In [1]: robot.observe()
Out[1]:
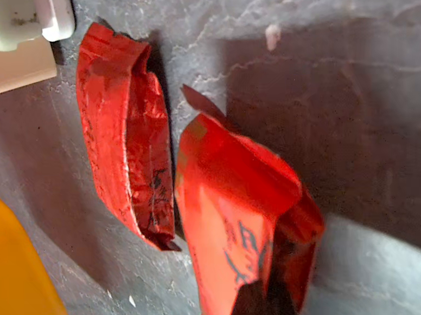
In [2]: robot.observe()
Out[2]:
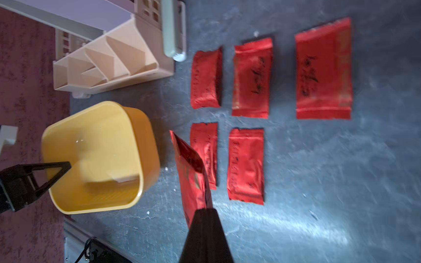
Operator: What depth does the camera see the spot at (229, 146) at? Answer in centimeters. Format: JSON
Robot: {"answer_cm": 27.2}
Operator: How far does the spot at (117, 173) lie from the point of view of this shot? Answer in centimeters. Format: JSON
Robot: {"answer_cm": 35.1}
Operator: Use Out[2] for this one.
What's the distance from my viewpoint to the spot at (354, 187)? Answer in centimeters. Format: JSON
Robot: {"answer_cm": 20.2}
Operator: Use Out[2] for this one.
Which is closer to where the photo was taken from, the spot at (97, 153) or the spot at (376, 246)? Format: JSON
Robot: {"answer": "spot at (376, 246)"}
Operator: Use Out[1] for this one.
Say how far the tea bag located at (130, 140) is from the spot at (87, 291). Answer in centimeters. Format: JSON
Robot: {"answer_cm": 28.9}
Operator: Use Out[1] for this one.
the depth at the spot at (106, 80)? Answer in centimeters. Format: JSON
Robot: {"answer_cm": 15.7}
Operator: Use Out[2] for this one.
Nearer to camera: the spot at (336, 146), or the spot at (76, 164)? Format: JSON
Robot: {"answer": "spot at (336, 146)"}
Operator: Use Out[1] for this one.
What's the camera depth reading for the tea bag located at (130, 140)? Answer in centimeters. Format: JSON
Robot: {"answer_cm": 15.2}
